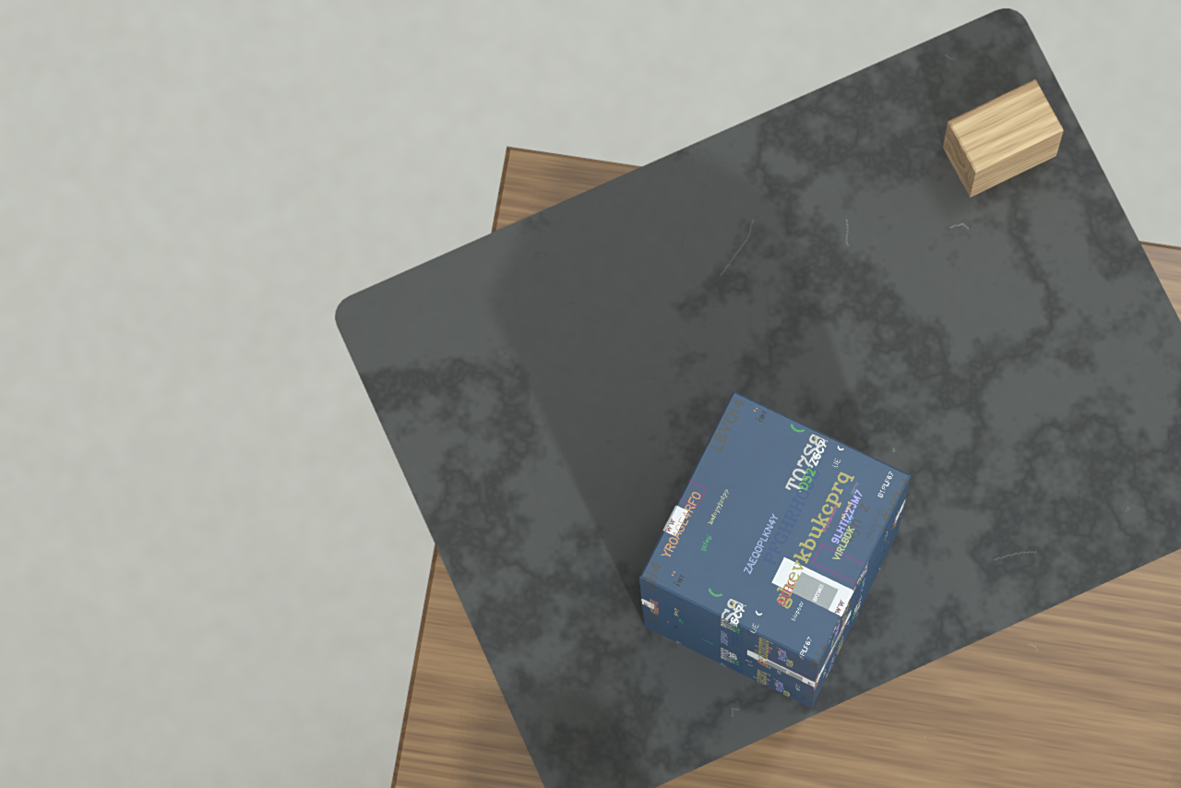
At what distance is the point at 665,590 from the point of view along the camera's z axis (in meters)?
1.33

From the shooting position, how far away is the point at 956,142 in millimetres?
1445

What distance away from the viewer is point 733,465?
52.91 inches

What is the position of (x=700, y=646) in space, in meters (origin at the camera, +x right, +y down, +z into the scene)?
(0.042, 0.096, 1.410)

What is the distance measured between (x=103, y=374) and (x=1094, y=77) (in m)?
0.63

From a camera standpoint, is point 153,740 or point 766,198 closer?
point 766,198

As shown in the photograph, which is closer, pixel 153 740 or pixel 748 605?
pixel 748 605

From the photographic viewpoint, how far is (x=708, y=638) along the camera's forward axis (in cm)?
138.7

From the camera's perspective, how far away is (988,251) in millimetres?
1463

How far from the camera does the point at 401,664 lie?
85.84 inches

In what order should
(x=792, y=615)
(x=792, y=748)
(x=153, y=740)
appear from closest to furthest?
(x=792, y=615)
(x=792, y=748)
(x=153, y=740)

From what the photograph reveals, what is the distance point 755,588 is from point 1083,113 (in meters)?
0.98

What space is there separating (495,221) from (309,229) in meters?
0.79

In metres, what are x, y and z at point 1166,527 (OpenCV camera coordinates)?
(0.223, 0.052, 1.434)

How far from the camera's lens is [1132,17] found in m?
2.26

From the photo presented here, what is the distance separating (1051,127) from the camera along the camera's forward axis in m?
1.44

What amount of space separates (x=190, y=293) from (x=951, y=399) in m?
0.88

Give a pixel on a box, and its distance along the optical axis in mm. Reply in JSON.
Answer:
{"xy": [772, 548], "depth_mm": 1336}
